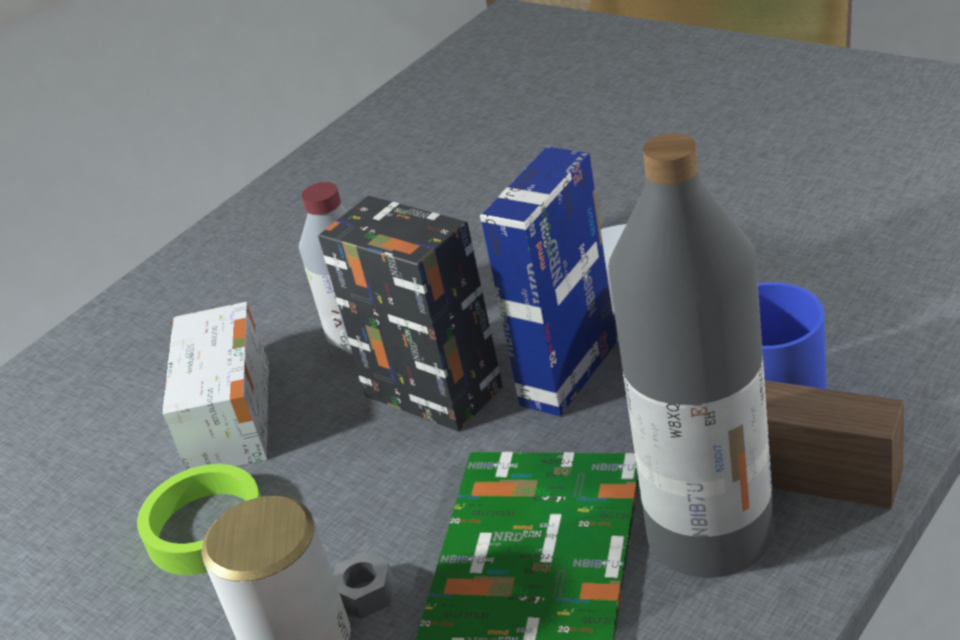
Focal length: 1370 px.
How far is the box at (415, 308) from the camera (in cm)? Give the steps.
Actual span ~ 18.9 cm
Endpoints: (383, 199), (451, 428)
Span in the image = sqrt((451 - 383)**2 + (428 - 199)**2) = 239 px
Distance = focal length * actual span / span in the image = 1370 * 18.9 / 239 = 108.3 cm
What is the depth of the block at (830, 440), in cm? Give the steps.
Actual span ~ 7.6 cm
Endpoints: (823, 496), (838, 391)
Span in the image = sqrt((838 - 823)**2 + (496 - 391)**2) = 106 px
Distance = focal length * actual span / span in the image = 1370 * 7.6 / 106 = 98.2 cm
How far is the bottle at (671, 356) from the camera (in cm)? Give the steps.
Actual span ~ 8.4 cm
Endpoints: (622, 360), (761, 350)
Span in the image = sqrt((761 - 622)**2 + (360 - 350)**2) = 139 px
Distance = focal length * actual span / span in the image = 1370 * 8.4 / 139 = 82.8 cm
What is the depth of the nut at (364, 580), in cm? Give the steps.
Actual span ~ 4.3 cm
Endpoints: (356, 555), (375, 611)
Span in the image = sqrt((375 - 356)**2 + (611 - 555)**2) = 59 px
Distance = focal length * actual span / span in the image = 1370 * 4.3 / 59 = 99.8 cm
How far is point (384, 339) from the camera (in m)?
1.079
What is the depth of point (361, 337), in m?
1.098
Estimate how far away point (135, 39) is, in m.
3.777
